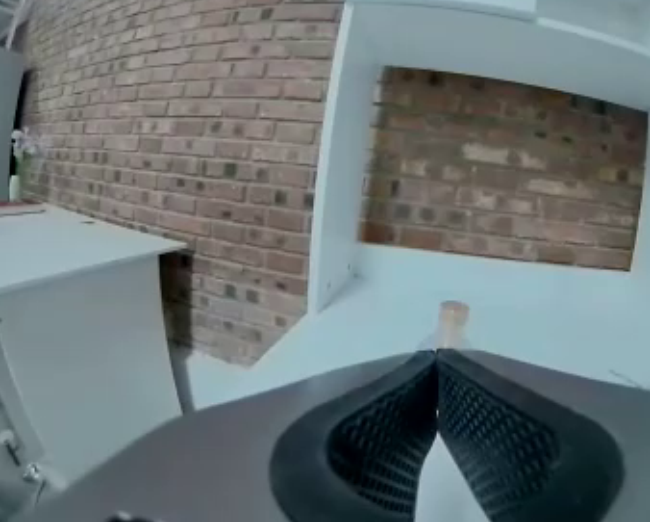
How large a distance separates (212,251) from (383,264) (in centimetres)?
54.6

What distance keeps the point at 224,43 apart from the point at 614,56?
3.313ft

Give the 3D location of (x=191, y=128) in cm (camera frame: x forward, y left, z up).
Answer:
(86.5, 43.4, 38.9)

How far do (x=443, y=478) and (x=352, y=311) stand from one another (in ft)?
1.059

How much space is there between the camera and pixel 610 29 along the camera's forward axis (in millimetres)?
333

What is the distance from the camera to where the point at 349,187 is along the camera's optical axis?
0.545 metres

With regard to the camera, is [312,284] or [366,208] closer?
[312,284]

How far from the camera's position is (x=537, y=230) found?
1.921 feet

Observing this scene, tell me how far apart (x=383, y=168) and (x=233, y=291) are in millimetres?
582

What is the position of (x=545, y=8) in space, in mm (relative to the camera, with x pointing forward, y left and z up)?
(389, -476, 602)

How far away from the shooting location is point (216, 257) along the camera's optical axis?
3.037ft

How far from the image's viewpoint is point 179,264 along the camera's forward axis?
0.988 m

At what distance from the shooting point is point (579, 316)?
451 mm

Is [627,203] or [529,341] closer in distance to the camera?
[529,341]

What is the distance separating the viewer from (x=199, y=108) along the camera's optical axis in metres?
0.843

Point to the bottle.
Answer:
[452, 318]

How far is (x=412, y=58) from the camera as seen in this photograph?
0.504m
